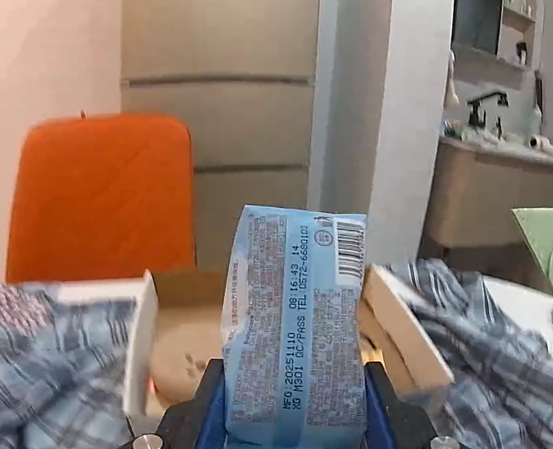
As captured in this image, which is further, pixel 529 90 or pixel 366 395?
pixel 529 90

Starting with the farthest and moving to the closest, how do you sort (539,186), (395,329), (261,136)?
(539,186) > (261,136) > (395,329)

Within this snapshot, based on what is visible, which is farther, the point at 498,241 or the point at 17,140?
the point at 498,241

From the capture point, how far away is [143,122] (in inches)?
23.66

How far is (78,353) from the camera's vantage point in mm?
312

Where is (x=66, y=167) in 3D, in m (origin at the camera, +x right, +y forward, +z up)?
(-0.361, 0.604, 0.107)

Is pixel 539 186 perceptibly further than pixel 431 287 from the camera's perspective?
Yes

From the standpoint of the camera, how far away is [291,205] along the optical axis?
1145mm

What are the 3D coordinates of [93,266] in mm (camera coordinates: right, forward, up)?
(-319, 627, -65)

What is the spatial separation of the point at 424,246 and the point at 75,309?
1737mm

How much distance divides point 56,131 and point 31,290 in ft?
1.114

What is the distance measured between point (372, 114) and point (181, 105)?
62.1 centimetres

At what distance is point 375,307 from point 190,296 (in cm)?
19.4

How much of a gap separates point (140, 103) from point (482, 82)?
5.222 feet

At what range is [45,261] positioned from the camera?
24.42 inches

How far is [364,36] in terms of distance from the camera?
124.3 cm

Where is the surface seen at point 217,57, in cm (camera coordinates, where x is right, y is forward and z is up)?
(-15.4, 94.2, 43.2)

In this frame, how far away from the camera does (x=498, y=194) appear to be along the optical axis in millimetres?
1381

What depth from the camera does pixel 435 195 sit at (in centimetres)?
143.6

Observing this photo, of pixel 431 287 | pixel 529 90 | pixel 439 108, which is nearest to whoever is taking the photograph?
pixel 431 287

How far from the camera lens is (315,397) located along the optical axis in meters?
0.099

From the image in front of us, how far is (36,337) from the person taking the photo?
32.2 cm

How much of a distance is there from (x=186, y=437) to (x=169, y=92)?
0.985 meters
